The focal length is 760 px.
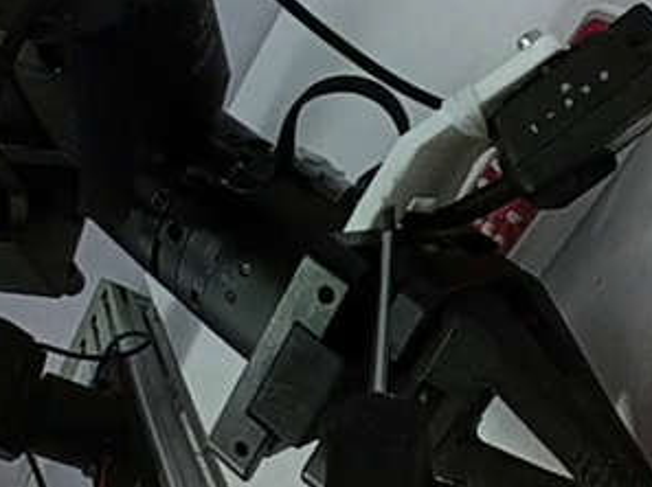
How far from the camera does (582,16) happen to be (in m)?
0.29

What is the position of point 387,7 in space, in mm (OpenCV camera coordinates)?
(39, -152, 468)

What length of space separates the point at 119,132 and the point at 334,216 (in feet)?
0.20

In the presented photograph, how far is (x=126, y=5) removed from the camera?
6.16 inches

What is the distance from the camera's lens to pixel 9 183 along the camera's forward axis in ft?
0.69

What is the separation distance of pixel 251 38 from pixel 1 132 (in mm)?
512

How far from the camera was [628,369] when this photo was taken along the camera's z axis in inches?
8.39

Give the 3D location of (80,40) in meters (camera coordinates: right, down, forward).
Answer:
(-0.054, -0.043, 0.154)

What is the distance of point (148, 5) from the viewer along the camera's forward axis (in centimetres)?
15.7

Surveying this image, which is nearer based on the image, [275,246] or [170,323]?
[275,246]

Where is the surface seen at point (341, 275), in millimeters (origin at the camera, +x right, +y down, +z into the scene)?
(3, 7, 161)

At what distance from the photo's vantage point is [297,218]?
8.01 inches

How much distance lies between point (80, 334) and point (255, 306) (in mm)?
578

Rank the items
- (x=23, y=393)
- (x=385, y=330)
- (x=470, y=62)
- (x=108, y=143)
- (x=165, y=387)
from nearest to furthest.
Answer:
(x=385, y=330)
(x=108, y=143)
(x=470, y=62)
(x=23, y=393)
(x=165, y=387)

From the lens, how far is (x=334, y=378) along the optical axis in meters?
0.16

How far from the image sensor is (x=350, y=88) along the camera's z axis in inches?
17.84

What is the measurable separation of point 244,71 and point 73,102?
1.751 ft

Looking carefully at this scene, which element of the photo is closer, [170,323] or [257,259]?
[257,259]

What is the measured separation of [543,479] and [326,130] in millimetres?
315

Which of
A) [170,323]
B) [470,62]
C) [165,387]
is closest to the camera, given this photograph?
[470,62]

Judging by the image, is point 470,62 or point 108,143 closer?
point 108,143

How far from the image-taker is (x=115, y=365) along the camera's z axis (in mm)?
600

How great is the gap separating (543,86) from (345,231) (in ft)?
0.19
